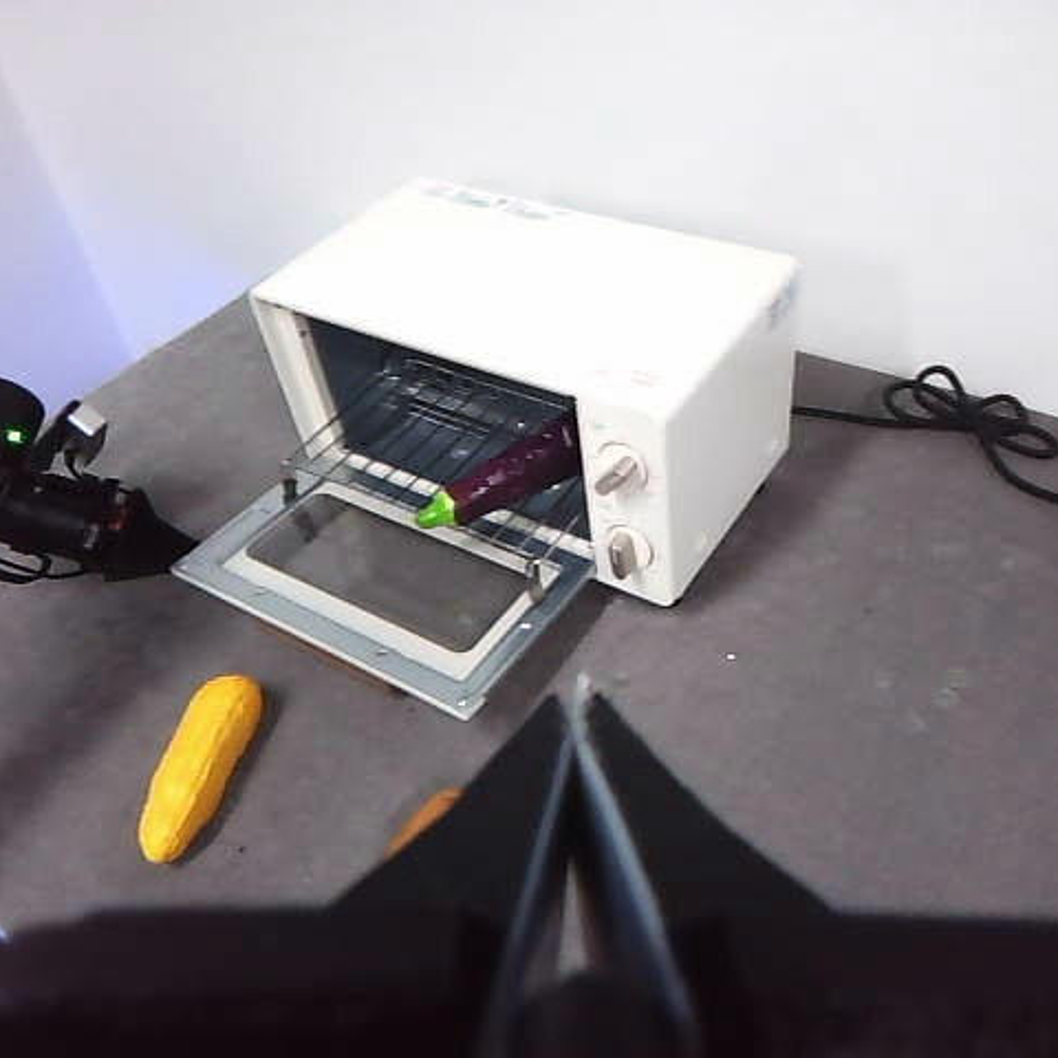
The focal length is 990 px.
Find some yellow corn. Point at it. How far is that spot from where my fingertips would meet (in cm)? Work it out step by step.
Where the fingertips would meet: at (576, 717), depth ≈ 13.4 cm
Yellow corn: at (201, 765), depth ≈ 64.6 cm
Forward = object depth − fingertip depth = 64.6 − 13.4 = 51.2 cm
Right of the fingertips ≈ -24.3 cm
Down from the fingertips ≈ 13.0 cm
Straight-line distance = √(forward² + right² + down²) = √(51.2² + (-24.3)² + 13.0²) = 58.1 cm
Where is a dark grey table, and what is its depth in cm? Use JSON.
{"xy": [913, 662], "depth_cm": 69.7}
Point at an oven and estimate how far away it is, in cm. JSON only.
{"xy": [538, 287], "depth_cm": 70.8}
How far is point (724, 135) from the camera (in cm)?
84.9
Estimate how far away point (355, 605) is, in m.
0.779
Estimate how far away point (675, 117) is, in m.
0.861
